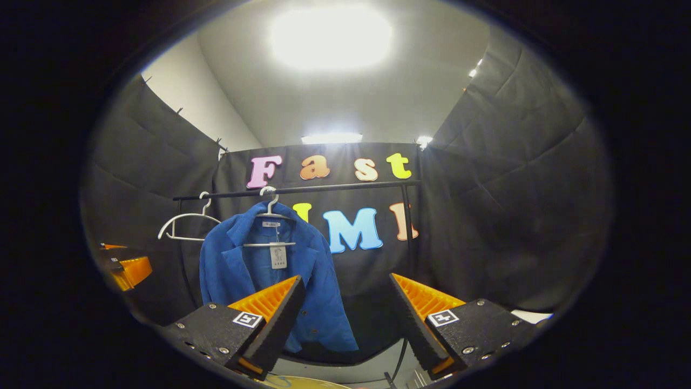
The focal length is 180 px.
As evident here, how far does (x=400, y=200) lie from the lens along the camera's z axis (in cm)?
121.2

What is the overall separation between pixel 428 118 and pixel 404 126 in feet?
1.509

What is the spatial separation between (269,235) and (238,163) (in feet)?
3.664

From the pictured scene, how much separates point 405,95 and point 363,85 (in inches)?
24.30

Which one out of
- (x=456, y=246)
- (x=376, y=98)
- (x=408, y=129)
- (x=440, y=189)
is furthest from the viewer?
(x=408, y=129)

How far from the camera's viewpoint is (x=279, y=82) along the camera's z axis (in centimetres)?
154.0

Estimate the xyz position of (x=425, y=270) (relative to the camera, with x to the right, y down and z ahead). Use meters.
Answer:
(0.535, 0.561, 1.008)

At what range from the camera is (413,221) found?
1.151 meters

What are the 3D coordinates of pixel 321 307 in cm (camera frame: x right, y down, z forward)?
(-8.5, 41.5, 47.6)

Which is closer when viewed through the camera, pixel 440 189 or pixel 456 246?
pixel 456 246

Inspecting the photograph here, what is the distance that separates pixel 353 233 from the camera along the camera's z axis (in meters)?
1.065

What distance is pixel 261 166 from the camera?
4.037ft

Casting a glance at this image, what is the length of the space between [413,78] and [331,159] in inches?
65.06

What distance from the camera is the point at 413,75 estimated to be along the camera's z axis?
1.501 metres

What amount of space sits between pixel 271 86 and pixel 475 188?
2.362 metres

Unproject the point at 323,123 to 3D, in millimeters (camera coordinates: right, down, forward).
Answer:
(-366, -1332, 2504)

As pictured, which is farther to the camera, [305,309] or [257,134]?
[257,134]

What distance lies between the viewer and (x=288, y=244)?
49.2 cm

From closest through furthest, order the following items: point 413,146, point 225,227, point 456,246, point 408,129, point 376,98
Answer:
1. point 225,227
2. point 456,246
3. point 413,146
4. point 376,98
5. point 408,129

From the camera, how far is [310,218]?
109.2 centimetres

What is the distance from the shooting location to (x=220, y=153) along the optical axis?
1.277 meters

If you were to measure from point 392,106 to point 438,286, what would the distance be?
2.502 m

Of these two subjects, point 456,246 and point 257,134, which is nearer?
point 456,246
